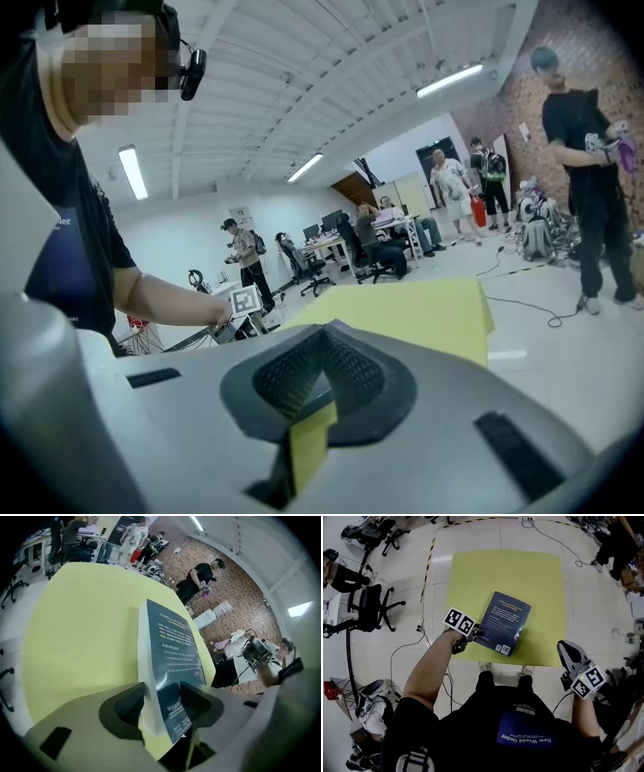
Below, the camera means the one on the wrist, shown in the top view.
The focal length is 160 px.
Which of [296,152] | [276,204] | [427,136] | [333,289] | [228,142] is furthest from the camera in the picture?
[427,136]

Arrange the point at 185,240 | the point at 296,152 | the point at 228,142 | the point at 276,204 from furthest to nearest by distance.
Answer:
the point at 276,204
the point at 296,152
the point at 185,240
the point at 228,142

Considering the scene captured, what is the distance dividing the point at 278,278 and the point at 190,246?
2033mm

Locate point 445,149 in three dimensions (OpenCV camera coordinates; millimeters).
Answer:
(5455, -4687, 5234)

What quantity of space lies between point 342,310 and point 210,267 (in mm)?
3284

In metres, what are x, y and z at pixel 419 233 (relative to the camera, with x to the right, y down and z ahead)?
(1.539, -0.359, 2.307)

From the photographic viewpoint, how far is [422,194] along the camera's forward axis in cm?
478.1

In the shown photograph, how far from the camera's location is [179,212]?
2.562 meters

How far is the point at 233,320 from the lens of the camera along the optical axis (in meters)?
0.326

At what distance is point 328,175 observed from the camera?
4.481 meters

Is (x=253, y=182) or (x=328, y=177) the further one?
(x=328, y=177)

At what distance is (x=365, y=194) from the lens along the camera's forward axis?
5506mm

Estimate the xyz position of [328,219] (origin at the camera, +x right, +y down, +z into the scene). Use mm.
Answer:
(160, -859, 3641)

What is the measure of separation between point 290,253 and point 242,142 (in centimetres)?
215.6

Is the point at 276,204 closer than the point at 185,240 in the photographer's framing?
No

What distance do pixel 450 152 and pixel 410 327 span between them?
28.357 ft

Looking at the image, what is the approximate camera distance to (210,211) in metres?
2.986

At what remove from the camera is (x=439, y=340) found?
10.30 inches

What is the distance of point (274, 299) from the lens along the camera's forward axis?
3382 millimetres

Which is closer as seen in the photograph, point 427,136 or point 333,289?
point 333,289

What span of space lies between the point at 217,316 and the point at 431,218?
3000 millimetres

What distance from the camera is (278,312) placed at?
8.776ft

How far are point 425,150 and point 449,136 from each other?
124.7cm
